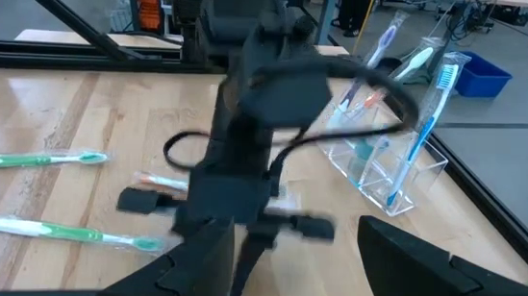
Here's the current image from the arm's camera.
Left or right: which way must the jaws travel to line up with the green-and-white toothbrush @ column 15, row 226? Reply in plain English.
In this image, the green-and-white toothbrush @ column 15, row 226 sits on the gripper's left.
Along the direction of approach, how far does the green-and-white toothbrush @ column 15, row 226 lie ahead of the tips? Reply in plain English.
The forward distance from the fingertips along the gripper's axis to the green-and-white toothbrush @ column 15, row 226 is 6.9 inches.
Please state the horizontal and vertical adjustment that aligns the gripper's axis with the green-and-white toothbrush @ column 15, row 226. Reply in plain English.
To center the green-and-white toothbrush @ column 15, row 226 on the tool axis, the gripper moves 10.3 inches left and 4.0 inches down.
